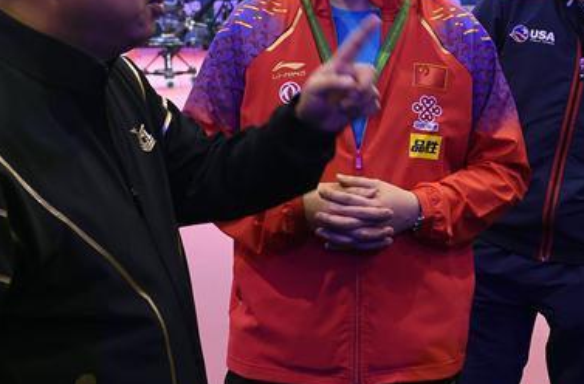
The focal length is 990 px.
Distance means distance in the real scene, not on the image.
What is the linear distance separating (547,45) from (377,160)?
84 cm

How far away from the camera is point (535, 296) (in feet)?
7.98

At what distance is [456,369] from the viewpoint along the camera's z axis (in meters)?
1.91

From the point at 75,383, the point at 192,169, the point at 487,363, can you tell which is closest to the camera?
the point at 75,383

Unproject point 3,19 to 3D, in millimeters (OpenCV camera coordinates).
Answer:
(-375, -230, 1365)

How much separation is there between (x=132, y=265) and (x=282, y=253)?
1.78ft

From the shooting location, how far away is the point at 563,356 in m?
2.42

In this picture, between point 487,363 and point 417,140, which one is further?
point 487,363

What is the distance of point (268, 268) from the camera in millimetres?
1869

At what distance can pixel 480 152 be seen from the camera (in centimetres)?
197

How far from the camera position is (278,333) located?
1844 millimetres

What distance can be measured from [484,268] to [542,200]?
226mm

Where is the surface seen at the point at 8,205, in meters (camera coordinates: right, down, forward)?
(-0.33, 0.01, 1.25)

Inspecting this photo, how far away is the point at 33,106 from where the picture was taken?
1.33 m

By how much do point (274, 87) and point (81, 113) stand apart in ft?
1.95

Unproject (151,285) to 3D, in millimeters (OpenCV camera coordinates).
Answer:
(-180, 120, 1365)

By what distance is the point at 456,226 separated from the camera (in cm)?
182

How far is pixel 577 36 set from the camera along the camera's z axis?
8.09ft

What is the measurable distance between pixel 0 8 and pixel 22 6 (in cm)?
3

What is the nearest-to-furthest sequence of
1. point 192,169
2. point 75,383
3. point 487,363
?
point 75,383, point 192,169, point 487,363

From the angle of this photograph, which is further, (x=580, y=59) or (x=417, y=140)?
(x=580, y=59)

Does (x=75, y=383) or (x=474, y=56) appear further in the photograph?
(x=474, y=56)

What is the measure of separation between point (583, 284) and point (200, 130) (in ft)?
3.64
